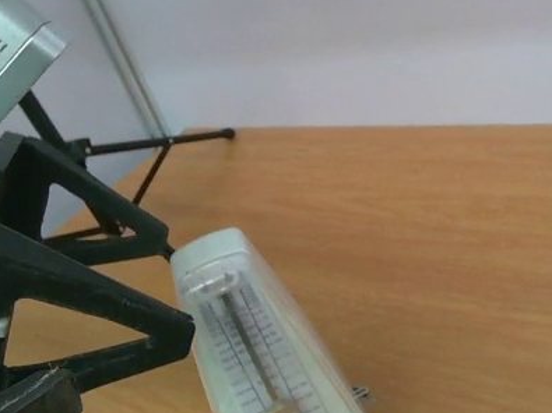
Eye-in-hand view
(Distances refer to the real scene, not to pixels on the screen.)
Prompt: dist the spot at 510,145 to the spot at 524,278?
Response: 8.9 inches

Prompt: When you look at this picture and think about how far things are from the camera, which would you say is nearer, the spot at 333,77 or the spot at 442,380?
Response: the spot at 442,380

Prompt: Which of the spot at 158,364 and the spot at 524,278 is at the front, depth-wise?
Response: the spot at 158,364

